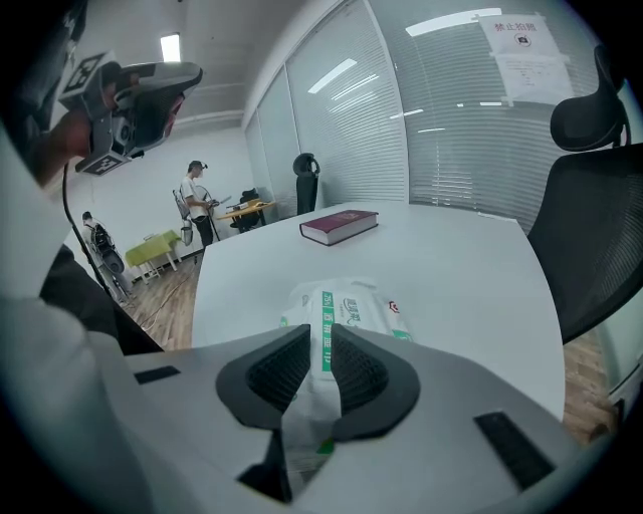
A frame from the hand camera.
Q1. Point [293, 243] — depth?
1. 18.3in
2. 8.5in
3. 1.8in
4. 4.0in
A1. 1. 18.3in

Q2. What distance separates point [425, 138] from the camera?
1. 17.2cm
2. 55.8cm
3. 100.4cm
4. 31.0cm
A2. 2. 55.8cm

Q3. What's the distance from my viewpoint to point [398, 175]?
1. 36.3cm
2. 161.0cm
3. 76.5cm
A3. 3. 76.5cm

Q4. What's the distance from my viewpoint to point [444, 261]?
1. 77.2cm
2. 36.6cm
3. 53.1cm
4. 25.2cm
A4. 4. 25.2cm

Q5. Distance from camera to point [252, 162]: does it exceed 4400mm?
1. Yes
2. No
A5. 2. No

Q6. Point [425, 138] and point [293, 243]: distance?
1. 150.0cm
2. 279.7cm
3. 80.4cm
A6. 3. 80.4cm

